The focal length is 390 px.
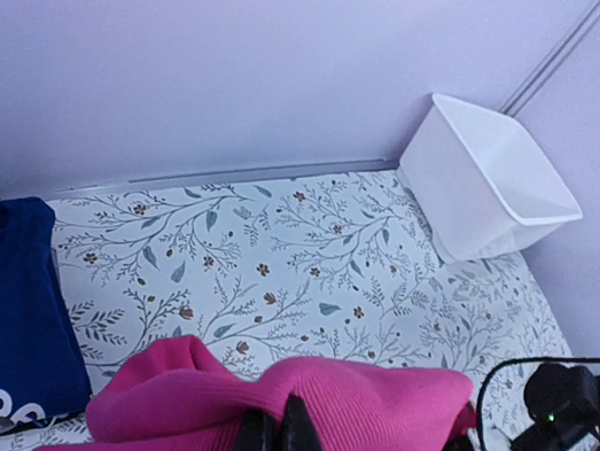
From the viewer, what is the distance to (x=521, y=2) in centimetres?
49.5

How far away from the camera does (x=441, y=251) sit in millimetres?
648

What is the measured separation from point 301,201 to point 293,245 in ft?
0.267

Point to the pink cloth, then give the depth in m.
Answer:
(369,402), 0.099 m

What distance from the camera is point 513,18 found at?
1.728 feet

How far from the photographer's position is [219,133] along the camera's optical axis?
494mm

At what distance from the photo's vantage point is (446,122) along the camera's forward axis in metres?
0.584

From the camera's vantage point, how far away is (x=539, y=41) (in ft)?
2.022

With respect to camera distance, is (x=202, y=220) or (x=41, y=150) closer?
(x=41, y=150)

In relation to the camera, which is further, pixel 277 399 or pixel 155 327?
pixel 155 327

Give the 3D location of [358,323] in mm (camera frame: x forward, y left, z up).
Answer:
(509, -79, -130)

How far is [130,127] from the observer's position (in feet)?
1.354

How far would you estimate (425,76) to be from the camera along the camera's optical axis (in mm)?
571

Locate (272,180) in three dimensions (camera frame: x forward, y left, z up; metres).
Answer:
(0.585, 0.041, 0.067)

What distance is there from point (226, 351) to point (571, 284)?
0.762 metres

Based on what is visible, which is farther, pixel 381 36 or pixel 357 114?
pixel 357 114

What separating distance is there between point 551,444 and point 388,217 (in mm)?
433

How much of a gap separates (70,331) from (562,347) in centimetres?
86.7
